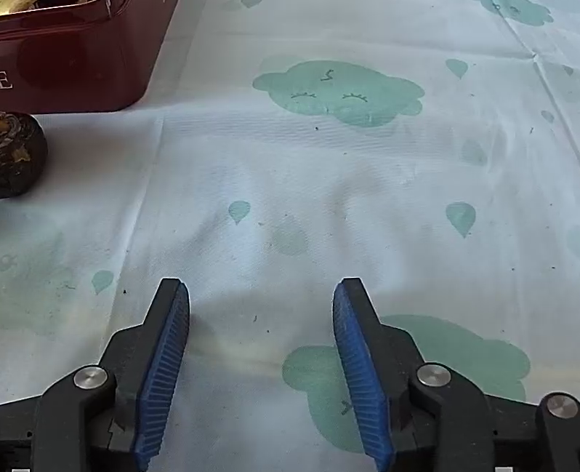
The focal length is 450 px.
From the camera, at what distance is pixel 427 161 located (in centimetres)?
16.4

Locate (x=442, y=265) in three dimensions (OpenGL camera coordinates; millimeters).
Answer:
(50, -10, -140)

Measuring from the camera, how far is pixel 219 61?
0.191m

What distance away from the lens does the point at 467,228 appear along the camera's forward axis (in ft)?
0.486

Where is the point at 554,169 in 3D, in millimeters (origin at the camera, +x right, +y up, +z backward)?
(113, 25, -165)

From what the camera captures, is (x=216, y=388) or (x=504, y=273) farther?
(x=504, y=273)

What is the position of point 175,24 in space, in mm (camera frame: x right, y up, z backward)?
(-59, 109, -209)

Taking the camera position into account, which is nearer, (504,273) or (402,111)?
(504,273)

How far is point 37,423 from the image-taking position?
6.3cm

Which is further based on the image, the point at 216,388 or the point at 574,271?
the point at 574,271

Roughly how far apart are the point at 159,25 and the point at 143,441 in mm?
188

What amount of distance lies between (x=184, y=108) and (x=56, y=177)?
0.059 m

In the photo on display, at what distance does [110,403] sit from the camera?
76 mm

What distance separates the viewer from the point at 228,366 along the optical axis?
0.121 meters

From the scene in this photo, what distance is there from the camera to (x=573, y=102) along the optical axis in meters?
0.191

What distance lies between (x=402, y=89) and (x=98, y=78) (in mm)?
129

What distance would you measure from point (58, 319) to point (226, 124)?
0.096 meters

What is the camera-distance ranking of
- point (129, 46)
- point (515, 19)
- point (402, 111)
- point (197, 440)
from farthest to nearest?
point (515, 19), point (402, 111), point (129, 46), point (197, 440)

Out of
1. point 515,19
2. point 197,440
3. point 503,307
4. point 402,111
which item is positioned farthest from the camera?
point 515,19

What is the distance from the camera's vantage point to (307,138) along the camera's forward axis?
0.548ft

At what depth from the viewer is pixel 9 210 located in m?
0.143

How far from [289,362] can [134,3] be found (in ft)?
0.471

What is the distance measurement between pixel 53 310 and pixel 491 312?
137 millimetres
